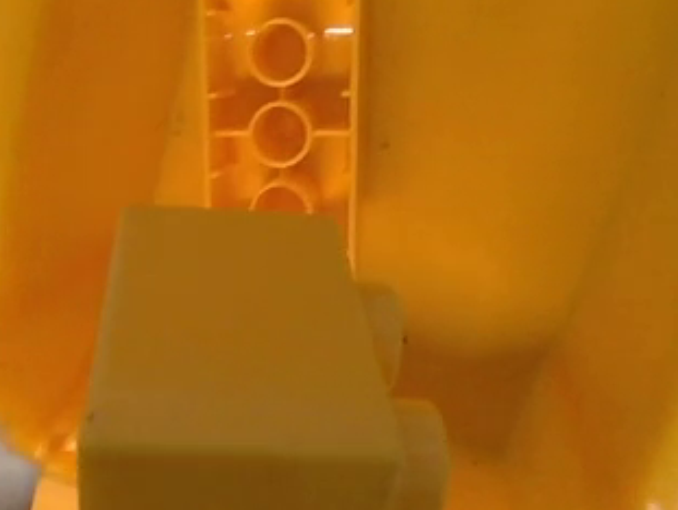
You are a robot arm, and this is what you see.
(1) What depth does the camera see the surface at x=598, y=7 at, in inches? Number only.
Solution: 7.3
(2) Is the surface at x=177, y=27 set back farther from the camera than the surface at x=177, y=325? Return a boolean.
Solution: true
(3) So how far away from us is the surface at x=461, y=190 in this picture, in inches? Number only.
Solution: 7.7
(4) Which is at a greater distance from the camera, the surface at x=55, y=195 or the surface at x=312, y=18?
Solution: surface at x=312, y=18
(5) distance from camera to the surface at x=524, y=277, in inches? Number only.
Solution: 7.9
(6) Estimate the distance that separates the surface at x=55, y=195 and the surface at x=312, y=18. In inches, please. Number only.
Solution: 2.5
